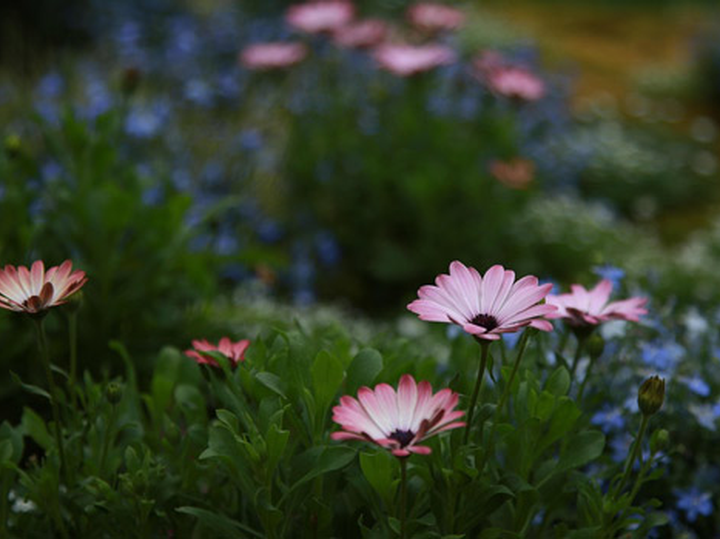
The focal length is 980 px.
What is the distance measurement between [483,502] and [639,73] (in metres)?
5.97

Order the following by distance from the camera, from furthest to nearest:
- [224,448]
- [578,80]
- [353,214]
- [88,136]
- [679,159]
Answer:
[578,80] → [679,159] → [353,214] → [88,136] → [224,448]

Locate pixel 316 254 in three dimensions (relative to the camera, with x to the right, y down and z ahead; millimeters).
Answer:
(-159, -54, 3669)

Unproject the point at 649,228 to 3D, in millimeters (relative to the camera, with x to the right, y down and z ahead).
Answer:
(1432, -202, 4786)

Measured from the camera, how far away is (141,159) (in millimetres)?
3498

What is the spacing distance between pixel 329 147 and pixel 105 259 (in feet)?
4.98

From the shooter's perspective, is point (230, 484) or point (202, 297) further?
point (202, 297)

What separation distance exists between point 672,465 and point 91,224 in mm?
1381

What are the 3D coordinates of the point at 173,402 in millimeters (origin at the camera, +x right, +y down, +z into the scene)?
(-368, 264, 1976)

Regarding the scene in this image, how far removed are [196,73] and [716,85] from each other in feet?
12.3

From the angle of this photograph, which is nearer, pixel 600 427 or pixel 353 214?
pixel 600 427

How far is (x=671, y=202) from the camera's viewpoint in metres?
4.97

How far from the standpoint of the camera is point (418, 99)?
3665 mm

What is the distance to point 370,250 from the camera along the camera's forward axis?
12.0 feet

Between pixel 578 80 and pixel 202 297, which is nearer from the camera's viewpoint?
pixel 202 297

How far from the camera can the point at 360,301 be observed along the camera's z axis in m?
3.76

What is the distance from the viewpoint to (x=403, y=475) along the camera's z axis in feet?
4.14

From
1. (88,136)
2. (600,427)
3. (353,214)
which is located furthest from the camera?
(353,214)

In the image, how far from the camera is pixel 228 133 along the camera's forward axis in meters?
4.11

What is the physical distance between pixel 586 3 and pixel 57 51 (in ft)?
15.5

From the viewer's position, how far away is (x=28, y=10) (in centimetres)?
633

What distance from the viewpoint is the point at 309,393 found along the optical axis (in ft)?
4.76

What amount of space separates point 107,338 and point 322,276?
57.5 inches
